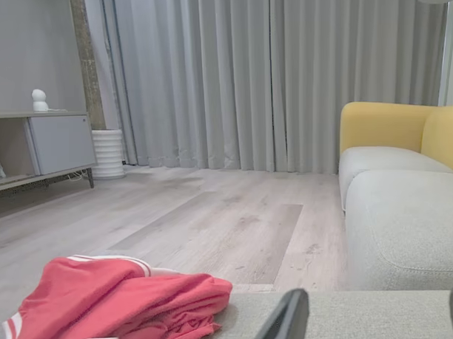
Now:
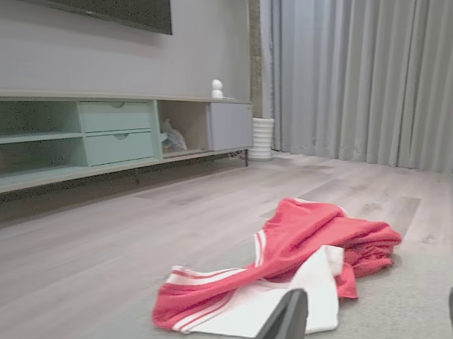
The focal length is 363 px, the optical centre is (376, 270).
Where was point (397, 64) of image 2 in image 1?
[259, 64]
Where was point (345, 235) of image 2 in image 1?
[132, 309]
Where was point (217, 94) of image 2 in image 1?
[40, 106]
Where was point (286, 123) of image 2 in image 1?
[139, 133]
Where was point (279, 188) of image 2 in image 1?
[134, 211]
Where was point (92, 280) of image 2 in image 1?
out of view
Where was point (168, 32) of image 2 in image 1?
out of view
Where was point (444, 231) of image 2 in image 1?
[328, 237]
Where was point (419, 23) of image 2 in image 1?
[276, 20]
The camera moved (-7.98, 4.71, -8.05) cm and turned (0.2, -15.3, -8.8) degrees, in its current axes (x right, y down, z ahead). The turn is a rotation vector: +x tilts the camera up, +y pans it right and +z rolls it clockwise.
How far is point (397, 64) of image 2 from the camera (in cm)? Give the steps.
Match in image 1: (259, 64)
Lens distortion: too large to triangulate
Depth by eye ≈ 342.6 cm
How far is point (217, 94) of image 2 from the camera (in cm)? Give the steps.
Match in image 1: (40, 106)
Lens distortion: too large to triangulate
Depth by eye ≈ 270.8 cm
